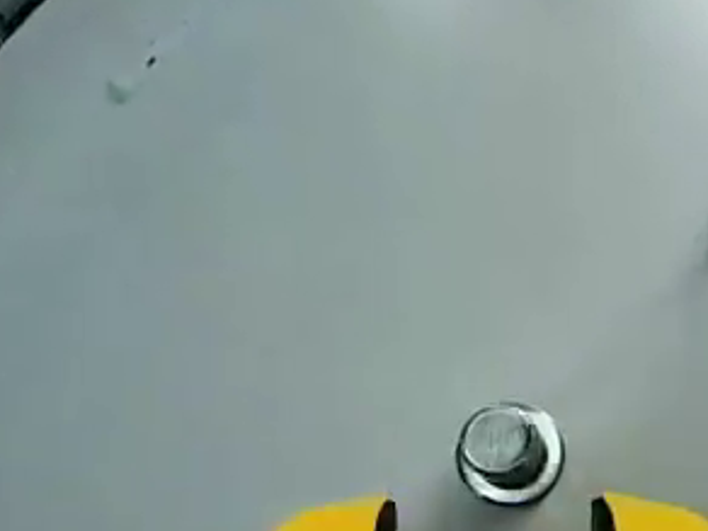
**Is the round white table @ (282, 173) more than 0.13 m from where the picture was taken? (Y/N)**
Y.

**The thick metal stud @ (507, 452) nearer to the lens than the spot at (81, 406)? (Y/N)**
Y.

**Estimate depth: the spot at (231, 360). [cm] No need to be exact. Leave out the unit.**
24

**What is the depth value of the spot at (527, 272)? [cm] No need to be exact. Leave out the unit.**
20

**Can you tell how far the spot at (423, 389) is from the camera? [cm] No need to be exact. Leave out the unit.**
20

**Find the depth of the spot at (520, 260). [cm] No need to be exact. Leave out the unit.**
21

